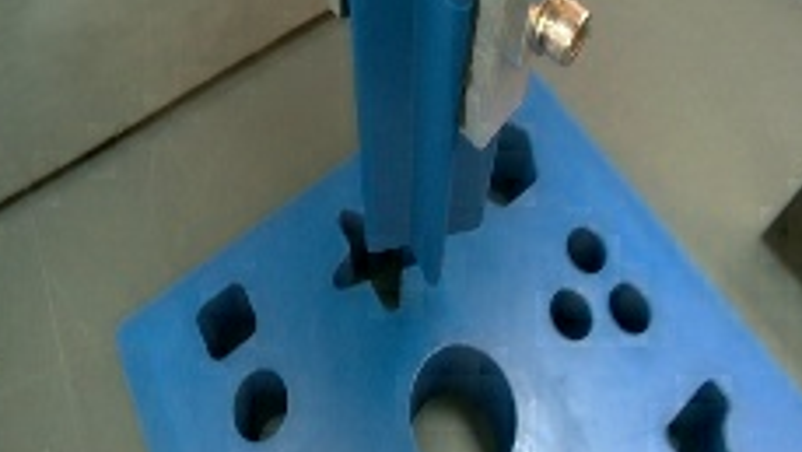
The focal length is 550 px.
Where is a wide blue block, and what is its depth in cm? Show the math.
Pixel: (639, 429)
Opposite edges: (120, 341), (754, 341)
Apparent size = 754 - 120 = 634 px
Actual size ≈ 27.5 cm
Depth = focal length * actual size / apparent size = 550 * 27.5 / 634 = 23.9 cm
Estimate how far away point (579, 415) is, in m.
0.222
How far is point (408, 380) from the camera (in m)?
0.230
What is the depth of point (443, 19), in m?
0.118
